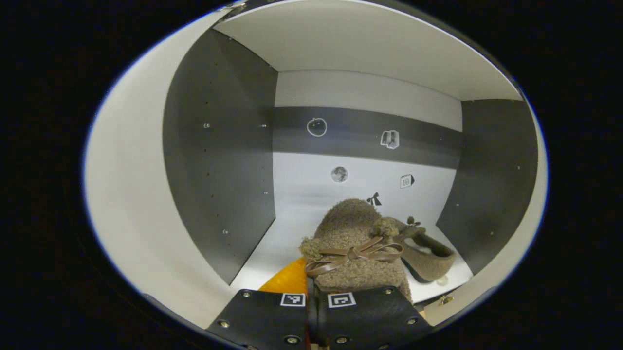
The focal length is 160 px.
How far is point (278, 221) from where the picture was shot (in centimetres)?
39.2

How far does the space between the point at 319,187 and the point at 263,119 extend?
0.215 meters

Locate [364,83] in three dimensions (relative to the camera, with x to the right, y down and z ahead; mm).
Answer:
(116, -234, 268)

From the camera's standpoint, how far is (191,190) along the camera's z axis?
12.8 cm

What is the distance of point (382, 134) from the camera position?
12.07 inches

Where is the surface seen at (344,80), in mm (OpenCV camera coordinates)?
(72, -242, 273)

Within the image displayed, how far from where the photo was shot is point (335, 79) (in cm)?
27.5

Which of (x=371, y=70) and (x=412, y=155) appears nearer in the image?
(x=371, y=70)

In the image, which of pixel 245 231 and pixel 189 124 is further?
pixel 245 231

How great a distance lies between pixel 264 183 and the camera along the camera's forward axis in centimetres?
32.9

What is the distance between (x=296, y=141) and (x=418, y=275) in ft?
1.325

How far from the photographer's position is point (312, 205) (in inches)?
15.35

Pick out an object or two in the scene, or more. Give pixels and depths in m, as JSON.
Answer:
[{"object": "white-and-grey shoe cabinet", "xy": [219, 160], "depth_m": 0.172}]

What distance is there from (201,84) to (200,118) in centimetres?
4.6

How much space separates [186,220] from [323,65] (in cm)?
37.3

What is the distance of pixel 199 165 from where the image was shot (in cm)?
13.8

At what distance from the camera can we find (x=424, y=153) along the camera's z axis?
0.298 metres
